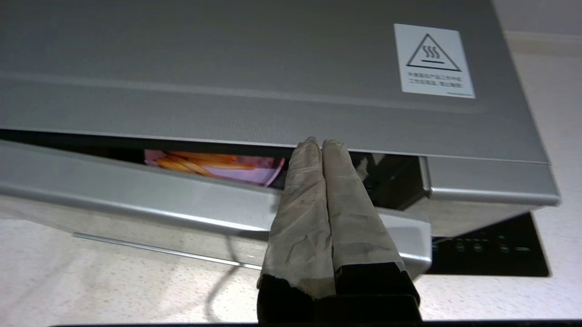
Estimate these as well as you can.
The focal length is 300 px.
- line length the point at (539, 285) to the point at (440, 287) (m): 0.165
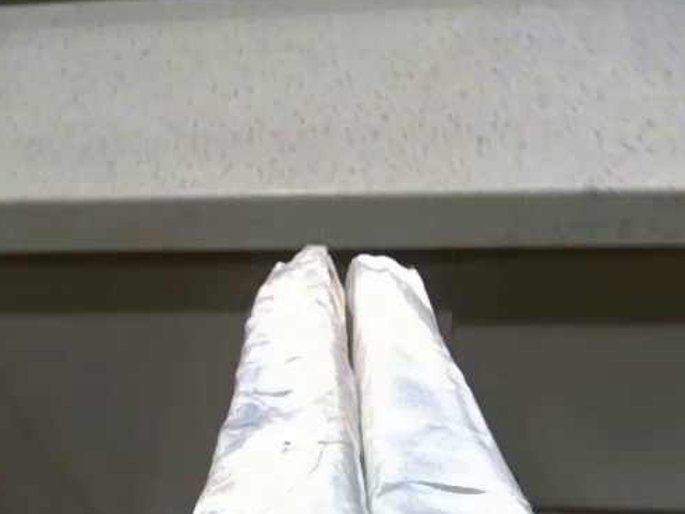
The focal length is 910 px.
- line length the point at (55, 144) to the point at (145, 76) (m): 0.060
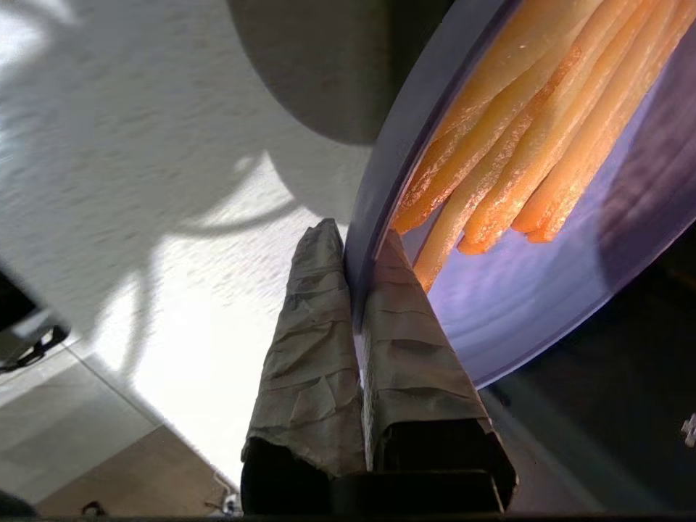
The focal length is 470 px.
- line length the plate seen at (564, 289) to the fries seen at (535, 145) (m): 0.105
